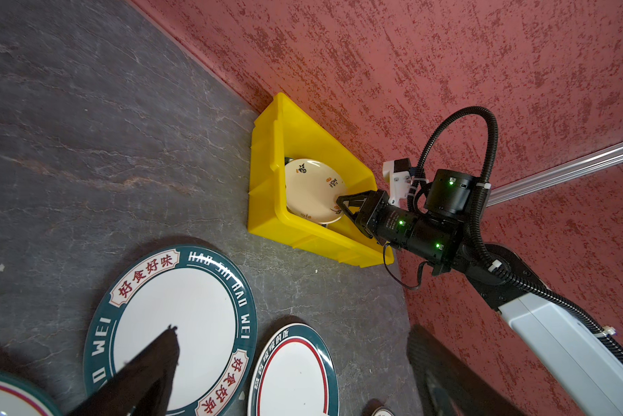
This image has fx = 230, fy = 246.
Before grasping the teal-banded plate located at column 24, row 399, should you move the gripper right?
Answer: no
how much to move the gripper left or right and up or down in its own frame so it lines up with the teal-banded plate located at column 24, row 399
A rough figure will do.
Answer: left 0.19 meters; down 0.10 meters
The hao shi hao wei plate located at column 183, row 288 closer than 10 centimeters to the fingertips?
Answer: no
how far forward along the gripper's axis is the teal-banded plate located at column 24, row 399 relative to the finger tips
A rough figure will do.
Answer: around 0.03 meters
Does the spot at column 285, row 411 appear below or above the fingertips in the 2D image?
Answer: below
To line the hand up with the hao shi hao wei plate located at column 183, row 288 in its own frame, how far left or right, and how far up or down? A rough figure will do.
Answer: left 0.13 meters; down 0.12 meters
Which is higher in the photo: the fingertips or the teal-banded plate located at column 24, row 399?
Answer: the fingertips
